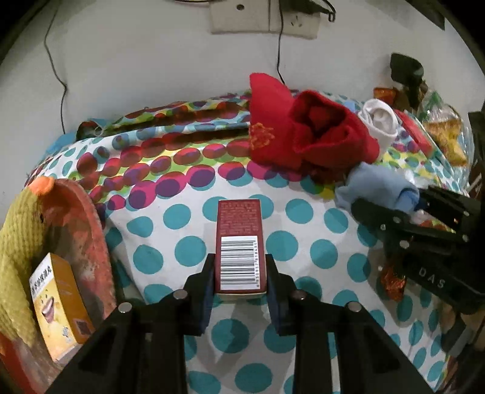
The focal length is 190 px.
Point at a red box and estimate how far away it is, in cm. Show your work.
Location: (239, 242)
Edge pixels: (216, 248), (264, 246)
Apparent size = sqrt((264 - 216)**2 + (248 - 246)**2) = 48 px
True size ~ 2.7 cm
Distance = focal length * true size / apparent size = 190 * 2.7 / 48 = 10.7 cm
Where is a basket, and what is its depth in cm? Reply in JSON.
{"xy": [96, 230], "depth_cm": 9.9}
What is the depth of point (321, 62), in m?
0.227
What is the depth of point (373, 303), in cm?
10.3
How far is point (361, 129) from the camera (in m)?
0.096
